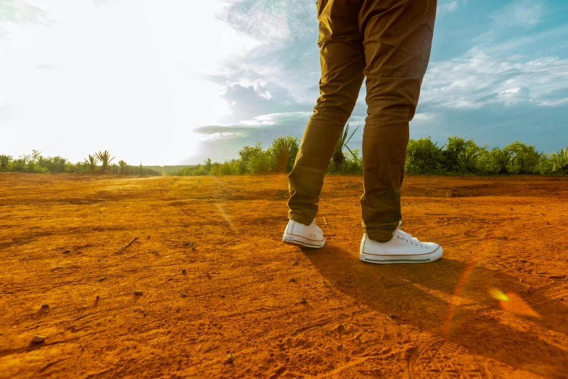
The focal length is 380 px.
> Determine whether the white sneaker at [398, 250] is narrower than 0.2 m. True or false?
true
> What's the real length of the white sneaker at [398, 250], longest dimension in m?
0.28 m, roughly.
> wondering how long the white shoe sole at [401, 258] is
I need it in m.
I'd guess 0.27 m.
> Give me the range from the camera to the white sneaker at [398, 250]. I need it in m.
Around 1.26 m.
